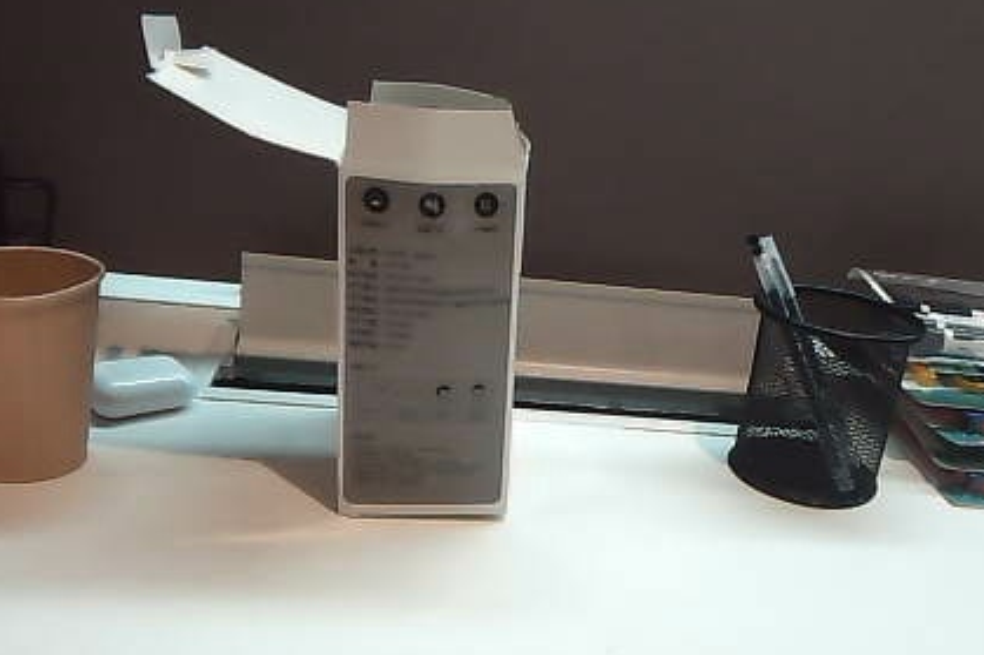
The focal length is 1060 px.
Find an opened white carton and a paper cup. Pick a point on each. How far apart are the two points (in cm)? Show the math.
Opened white carton: pixel (426, 306), depth ≈ 46.4 cm
Paper cup: pixel (12, 360), depth ≈ 46.7 cm
Difference across the image ≈ 18.1 cm
Depth difference = 46.7 - 46.4 = 0.3 cm
Total distance = √(difference across the image² + depth difference²) = √(18.1² + 0.3²) = 18.1 cm
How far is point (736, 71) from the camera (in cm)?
69.0
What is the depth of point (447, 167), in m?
0.44
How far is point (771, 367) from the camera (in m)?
0.58
